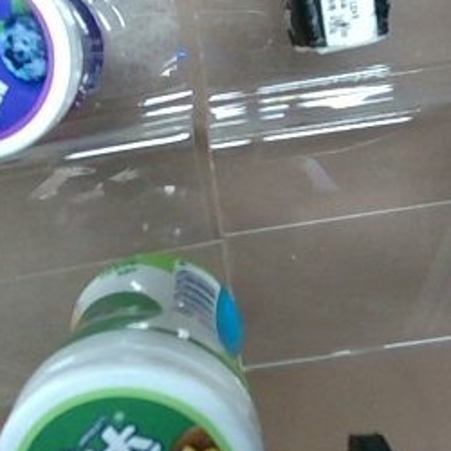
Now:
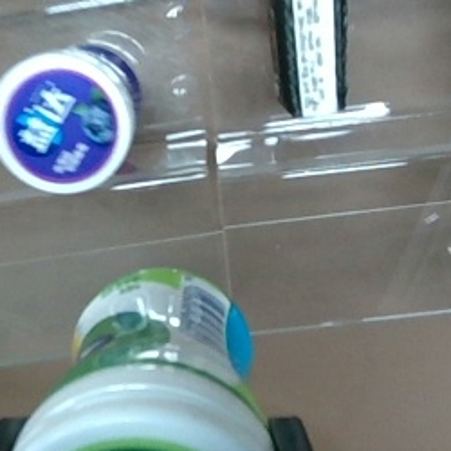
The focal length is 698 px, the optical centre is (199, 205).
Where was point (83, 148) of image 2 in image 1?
[2, 89]
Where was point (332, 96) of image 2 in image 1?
[369, 14]
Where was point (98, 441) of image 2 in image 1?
moved
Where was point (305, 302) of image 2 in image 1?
[331, 326]
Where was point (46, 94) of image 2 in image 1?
out of view
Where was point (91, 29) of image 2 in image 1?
out of view
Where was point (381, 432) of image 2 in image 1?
out of view
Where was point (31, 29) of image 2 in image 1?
out of view
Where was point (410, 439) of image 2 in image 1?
out of view
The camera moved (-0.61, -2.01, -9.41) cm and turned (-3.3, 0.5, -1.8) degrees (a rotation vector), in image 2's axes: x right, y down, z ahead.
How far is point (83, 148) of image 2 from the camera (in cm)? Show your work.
In image 1: (2, 89)
Lens distortion: small
Without the rotation = (2, 89) rotated by (3.3, -0.5, 1.8) degrees = (-2, 41)
Parallax in y = 41 - 148 = -107 px
Pixels from centre = 41 - 205 = -164 px
Depth = (focal length * move down - pixels from centre * move ahead) / parallax = (698 * (-2.01) - (-164) * (-9.41)) / (-107) = (-1402.98 - 1543.24) / (-107) = -2946.22 / (-107) = 27.5 cm
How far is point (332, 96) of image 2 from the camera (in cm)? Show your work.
In image 1: (369, 14)
Lens distortion: small
Without the rotation = (369, 14) rotated by (3.3, -0.5, 1.8) degrees = (372, -24)
Parallax in y = -24 - 96 = -120 px
Pixels from centre = -24 - 205 = -229 px
Depth = (focal length * move down - pixels from centre * move ahead) / parallax = (698 * (-2.01) - (-229) * (-9.41)) / (-120) = (-1402.98 - 2154.89) / (-120) = -3557.87 / (-120) = 29.6 cm
